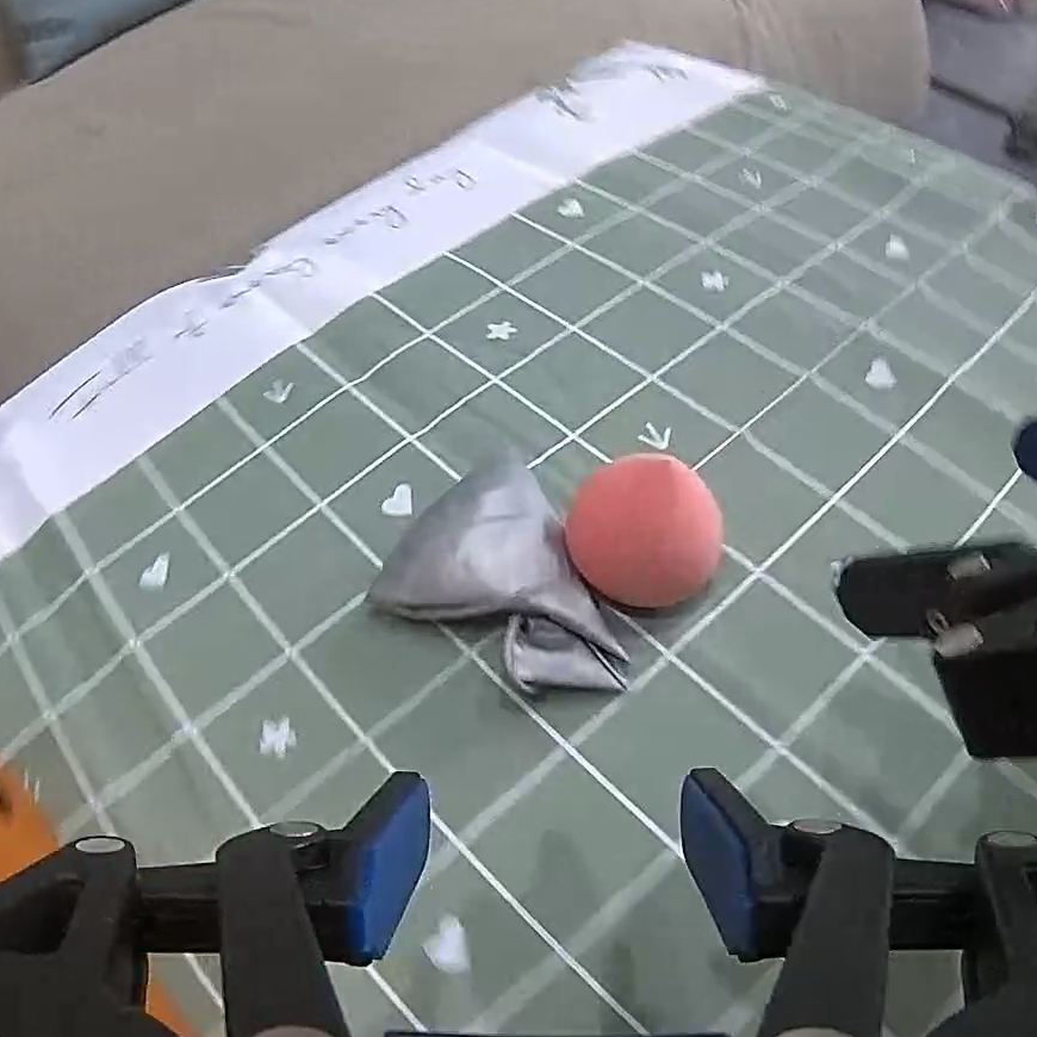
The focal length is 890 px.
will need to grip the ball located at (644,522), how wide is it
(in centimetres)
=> 5.1
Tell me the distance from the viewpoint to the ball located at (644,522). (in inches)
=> 10.9
